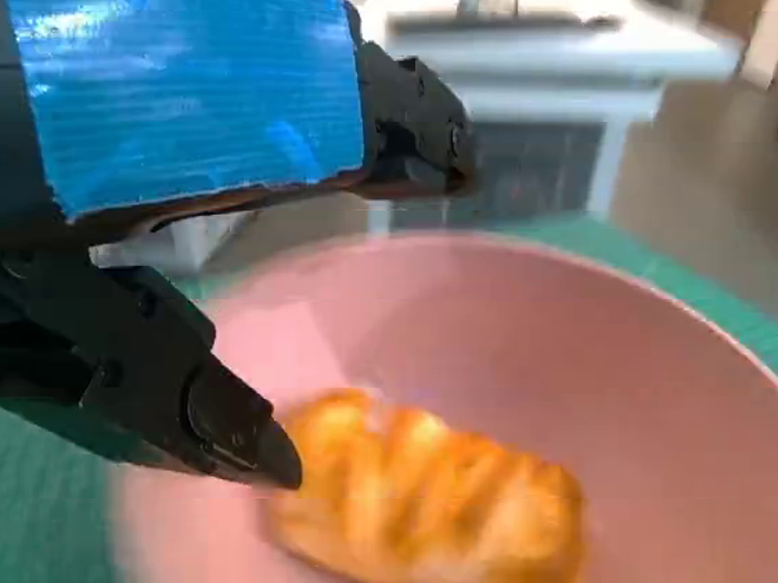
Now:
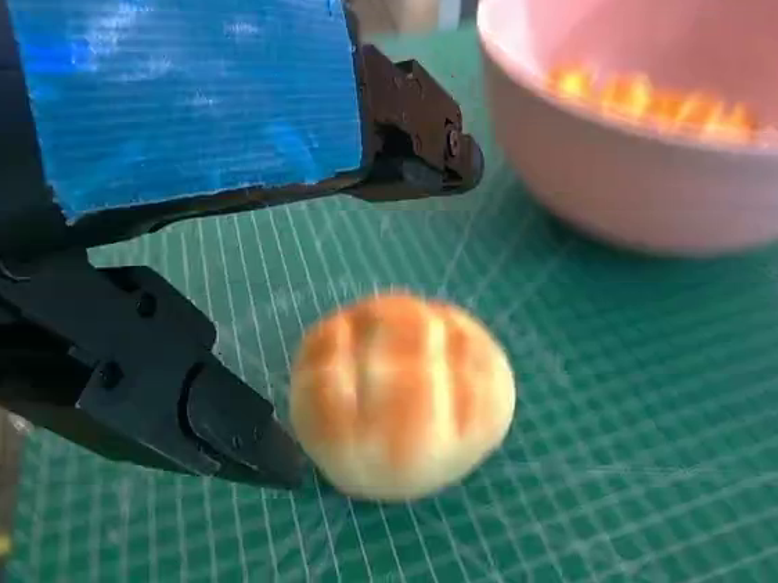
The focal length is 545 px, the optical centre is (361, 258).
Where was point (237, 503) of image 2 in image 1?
out of view
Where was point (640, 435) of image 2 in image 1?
out of view
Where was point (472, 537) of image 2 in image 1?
out of view
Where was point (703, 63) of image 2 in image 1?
[548, 364]
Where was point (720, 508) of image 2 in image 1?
out of view
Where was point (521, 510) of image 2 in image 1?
out of view
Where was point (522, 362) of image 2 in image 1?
out of view
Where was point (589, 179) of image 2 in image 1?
out of view
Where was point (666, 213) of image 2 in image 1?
out of view
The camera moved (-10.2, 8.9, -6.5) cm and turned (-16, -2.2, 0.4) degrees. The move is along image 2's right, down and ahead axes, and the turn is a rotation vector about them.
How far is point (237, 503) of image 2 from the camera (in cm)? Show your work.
Match in image 1: out of view, so can't triangulate
Depth by eye ~ 19.4 cm
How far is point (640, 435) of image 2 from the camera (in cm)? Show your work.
Match in image 1: out of view, so can't triangulate
Depth by eye ~ 20.5 cm
